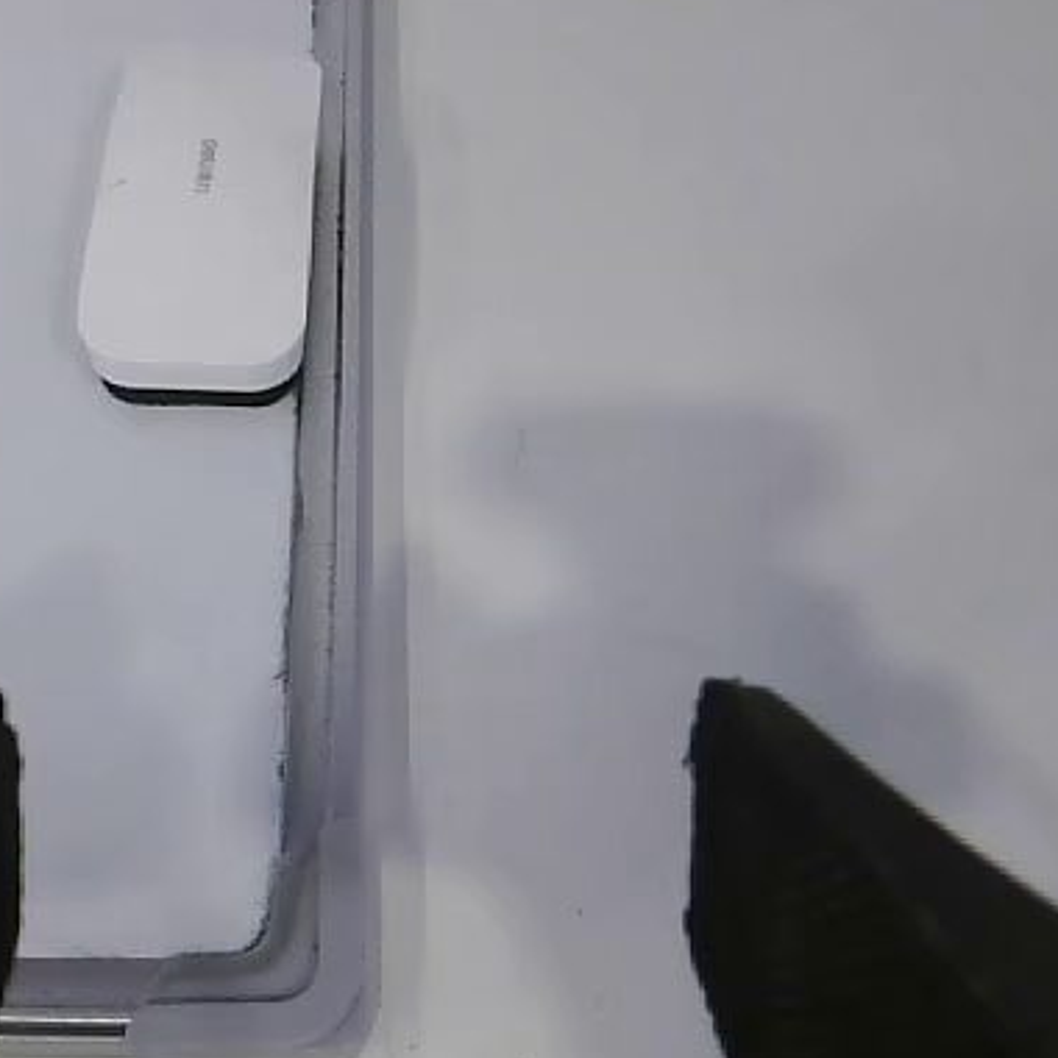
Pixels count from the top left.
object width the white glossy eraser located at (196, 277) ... 6 centimetres
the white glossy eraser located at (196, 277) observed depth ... 37 centimetres
